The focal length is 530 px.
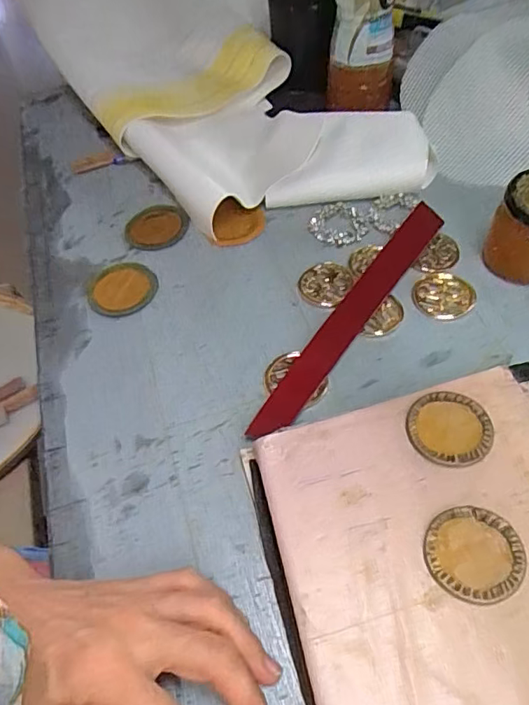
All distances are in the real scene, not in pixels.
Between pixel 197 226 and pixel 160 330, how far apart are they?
0.393 feet

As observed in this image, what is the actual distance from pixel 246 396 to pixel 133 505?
4.19 inches

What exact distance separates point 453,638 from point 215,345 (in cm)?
25.2

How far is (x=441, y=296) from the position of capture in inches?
16.47

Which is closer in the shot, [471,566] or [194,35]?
[471,566]

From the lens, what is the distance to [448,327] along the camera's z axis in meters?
0.40

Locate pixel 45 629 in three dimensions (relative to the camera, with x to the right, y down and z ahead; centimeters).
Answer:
(-10.5, 13.3, 24.7)

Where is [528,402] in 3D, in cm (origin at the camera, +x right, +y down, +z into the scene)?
(15.8, 3.0, 31.4)

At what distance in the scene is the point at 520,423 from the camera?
305 millimetres

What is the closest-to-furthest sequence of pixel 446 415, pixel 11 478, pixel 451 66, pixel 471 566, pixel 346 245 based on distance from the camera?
1. pixel 471 566
2. pixel 446 415
3. pixel 346 245
4. pixel 451 66
5. pixel 11 478

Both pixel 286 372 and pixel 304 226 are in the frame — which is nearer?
pixel 286 372

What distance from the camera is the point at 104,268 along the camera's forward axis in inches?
18.47

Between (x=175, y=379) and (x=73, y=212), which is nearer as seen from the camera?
(x=175, y=379)

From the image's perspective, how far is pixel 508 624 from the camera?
245mm

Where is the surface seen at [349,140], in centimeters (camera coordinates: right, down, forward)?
(7.9, -19.7, 49.7)

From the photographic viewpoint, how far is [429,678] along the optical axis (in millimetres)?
235

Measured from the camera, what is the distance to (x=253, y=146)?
54.2cm

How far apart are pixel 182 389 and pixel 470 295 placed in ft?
0.78

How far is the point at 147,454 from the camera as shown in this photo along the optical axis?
0.36 meters

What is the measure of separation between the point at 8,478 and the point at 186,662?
44.5 centimetres

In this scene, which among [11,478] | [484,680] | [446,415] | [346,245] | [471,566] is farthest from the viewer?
[11,478]

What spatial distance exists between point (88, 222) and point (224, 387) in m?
0.24

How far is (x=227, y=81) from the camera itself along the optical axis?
0.58 metres
